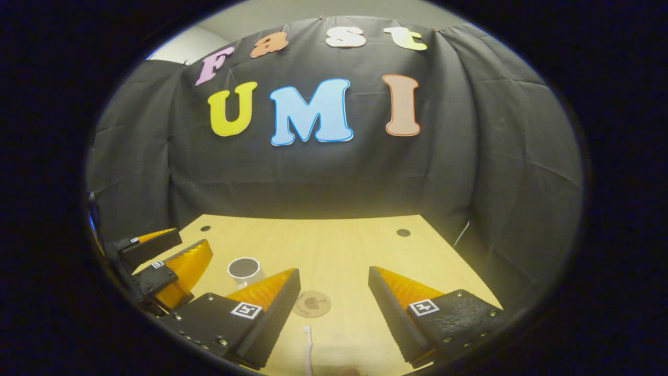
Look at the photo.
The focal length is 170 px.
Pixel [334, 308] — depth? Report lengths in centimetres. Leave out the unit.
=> 27.2
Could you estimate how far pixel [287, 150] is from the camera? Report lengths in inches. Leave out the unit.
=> 26.6
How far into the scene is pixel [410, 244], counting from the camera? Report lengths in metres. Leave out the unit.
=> 0.501
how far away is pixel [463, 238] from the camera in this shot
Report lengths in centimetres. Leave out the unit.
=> 63.3
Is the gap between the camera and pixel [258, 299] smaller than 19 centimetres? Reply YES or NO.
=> YES
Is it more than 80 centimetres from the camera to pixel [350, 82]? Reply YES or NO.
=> NO
